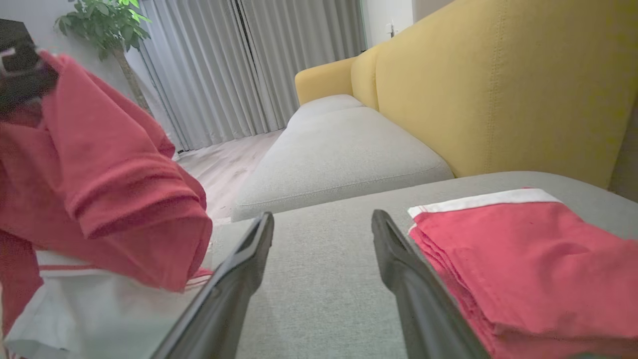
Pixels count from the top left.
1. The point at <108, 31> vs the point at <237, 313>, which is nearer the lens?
point at <237, 313>
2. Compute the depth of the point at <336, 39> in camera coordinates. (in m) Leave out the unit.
3.13
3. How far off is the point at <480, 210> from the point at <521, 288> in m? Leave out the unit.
0.10
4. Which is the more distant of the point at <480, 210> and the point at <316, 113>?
point at <316, 113>
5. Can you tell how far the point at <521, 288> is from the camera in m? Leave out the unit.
0.16
